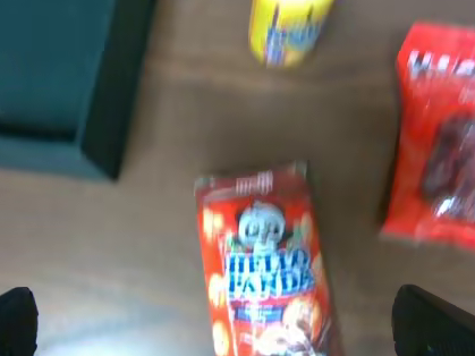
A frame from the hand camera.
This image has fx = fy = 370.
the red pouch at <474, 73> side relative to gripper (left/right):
right
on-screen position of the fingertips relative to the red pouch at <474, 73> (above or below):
below
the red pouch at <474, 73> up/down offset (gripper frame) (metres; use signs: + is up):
0.032
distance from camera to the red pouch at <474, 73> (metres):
0.267
